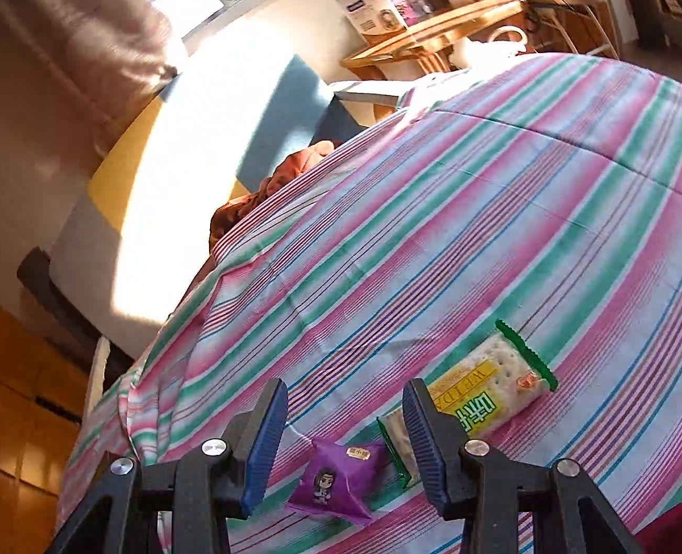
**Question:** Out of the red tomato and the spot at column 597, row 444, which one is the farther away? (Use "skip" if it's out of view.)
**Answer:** skip

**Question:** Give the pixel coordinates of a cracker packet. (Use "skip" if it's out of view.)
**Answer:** column 487, row 388

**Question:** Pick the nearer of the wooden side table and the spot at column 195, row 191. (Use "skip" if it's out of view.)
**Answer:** The wooden side table.

